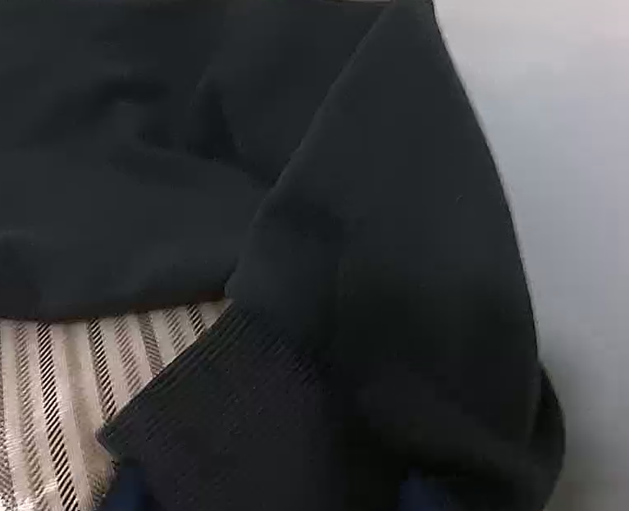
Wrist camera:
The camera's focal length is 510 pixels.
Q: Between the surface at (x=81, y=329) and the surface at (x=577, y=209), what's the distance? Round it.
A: Straight line: 0.21 metres.
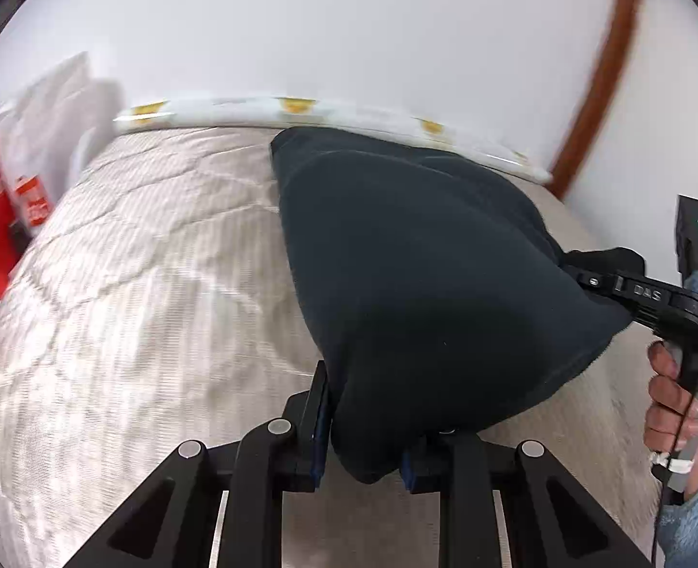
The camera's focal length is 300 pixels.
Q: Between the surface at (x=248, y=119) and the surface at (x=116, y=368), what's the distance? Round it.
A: Straight line: 0.39 metres.
